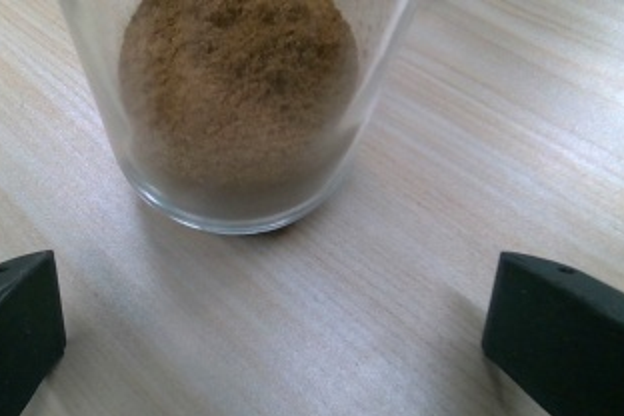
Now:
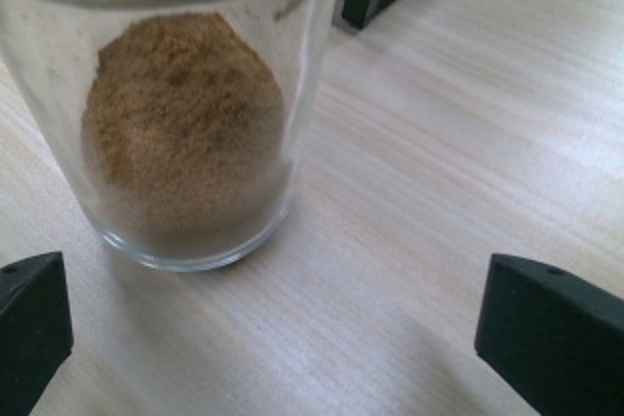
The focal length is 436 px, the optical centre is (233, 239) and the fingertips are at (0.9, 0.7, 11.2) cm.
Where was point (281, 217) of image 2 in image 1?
[337, 178]
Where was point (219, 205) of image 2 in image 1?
[285, 154]
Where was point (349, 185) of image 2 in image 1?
[408, 143]
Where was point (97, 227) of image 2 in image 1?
[134, 179]
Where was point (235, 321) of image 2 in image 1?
[287, 290]
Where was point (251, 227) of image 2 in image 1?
[315, 183]
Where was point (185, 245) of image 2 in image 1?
[236, 202]
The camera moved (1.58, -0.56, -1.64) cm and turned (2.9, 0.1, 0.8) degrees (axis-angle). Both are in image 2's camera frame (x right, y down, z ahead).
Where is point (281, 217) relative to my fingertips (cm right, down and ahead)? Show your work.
Same point in image 1: (337, 178)
Lens distortion: small
With the camera's turn undone = (337, 178) rotated by (-2.9, -0.1, -0.8) degrees = (335, 199)
Shift in x = 335 - 281 = 54 px
Pixels from centre = 335 - 233 = 102 px
Depth = (focal length * move right - pixels from centre * move ahead) / shift = (436 * 1.58 - 102 * (-1.64)) / 54 = (688.88 - (-167.28)) / 54 = 856.16 / 54 = 15.9 cm
Right of the camera = (x - centre x) * depth / focal length = (281 - 233) * 15.9 / 436 = 1.8 cm
Down from the camera = (y - centre y) * depth / focal length = (217 - 239) * 15.9 / 436 = -0.8 cm
From the fingertips = (right, down, depth) - fingertips = (1.8, -0.8, 15.9) - (0.9, 0.7, 11.2) = (0.9, -1.5, 4.7) cm
Would closing now pinch that exact spot? no
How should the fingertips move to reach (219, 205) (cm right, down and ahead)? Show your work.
Same point in image 1: (285, 154)
Lens distortion: small
With the camera's turn undone = (285, 154) rotated by (-2.9, -0.1, -0.8) degrees = (283, 176)
Shift in x = 283 - 219 = 64 px
Pixels from centre = 283 - 233 = 50 px
Depth = (focal length * move right - pixels from centre * move ahead) / shift = (436 * 1.58 - 50 * (-1.64)) / 64 = (688.88 - (-82)) / 64 = 770.88 / 64 = 12.0 cm
Right of the camera = (x - centre x) * depth / focal length = (219 - 233) * 12.0 / 436 = -0.4 cm
Down from the camera = (y - centre y) * depth / focal length = (205 - 239) * 12.0 / 436 = -0.9 cm
From the fingertips = (right, down, depth) - fingertips = (-0.4, -0.9, 12.0) - (0.9, 0.7, 11.2) = (-1.3, -1.6, 0.8) cm
Would closing now pinch that exact spot? maybe
